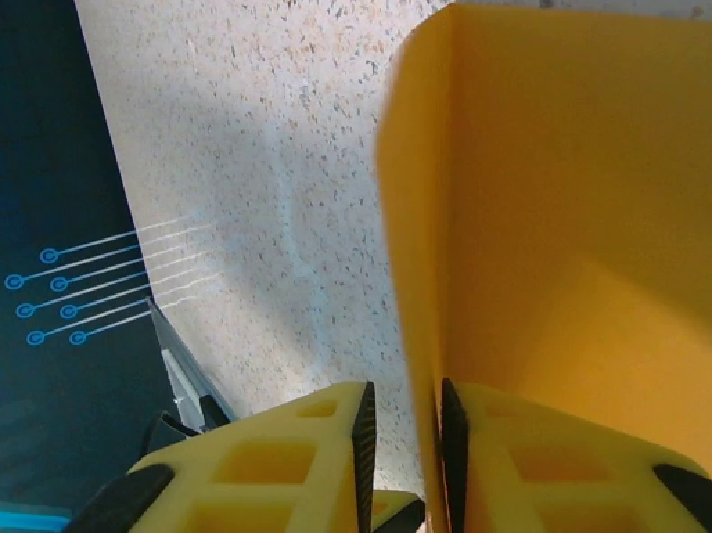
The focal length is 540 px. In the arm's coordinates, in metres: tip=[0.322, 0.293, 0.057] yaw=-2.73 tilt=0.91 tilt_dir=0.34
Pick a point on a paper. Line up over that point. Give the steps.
Paper: pixel (621, 216)
Where the gripper would land: (573, 311)
Offset right in the image ≈ 0.007 m
Offset up in the image ≈ 0.026 m
Image right, in the arm's axes = (cos(yaw), sin(yaw)) = (cos(-2.73), sin(-2.73)) = (-0.916, -0.400)
Image up, in the arm's axes = (-sin(yaw), cos(yaw)) = (0.400, -0.916)
Move = offset right × image right + offset up × image up = 0.007 × (-0.916, -0.400) + 0.026 × (0.400, -0.916) = (0.004, -0.027) m
Goal = tip + move = (0.322, 0.293) + (0.004, -0.027) = (0.326, 0.266) m
Length of the move = √(0.004² + (-0.027)²) = 0.027 m
Lined up already (within 0.02 m)? 0.027 ≥ 0.02, so no
